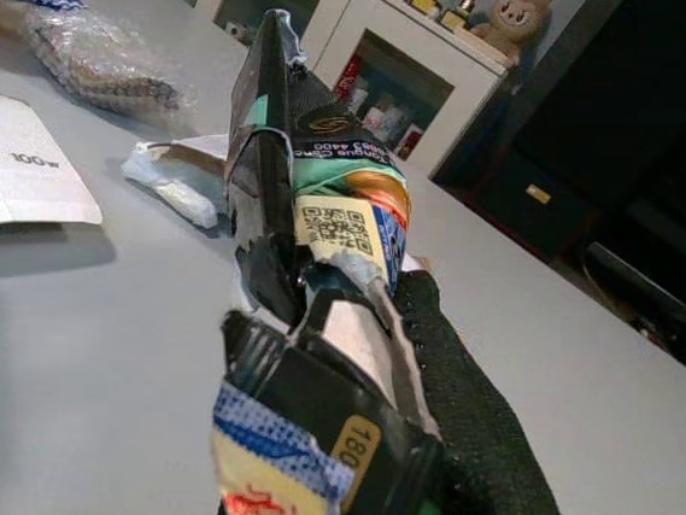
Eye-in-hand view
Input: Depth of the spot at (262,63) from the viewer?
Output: 10.0cm.
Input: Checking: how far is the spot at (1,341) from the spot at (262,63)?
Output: 14.7cm.
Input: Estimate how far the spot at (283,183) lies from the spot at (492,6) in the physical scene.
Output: 132.4cm.
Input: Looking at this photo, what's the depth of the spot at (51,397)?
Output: 16.6cm.
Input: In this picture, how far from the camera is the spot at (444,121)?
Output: 101.2cm.
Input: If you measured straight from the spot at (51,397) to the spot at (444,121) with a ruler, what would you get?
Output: 96.1cm.
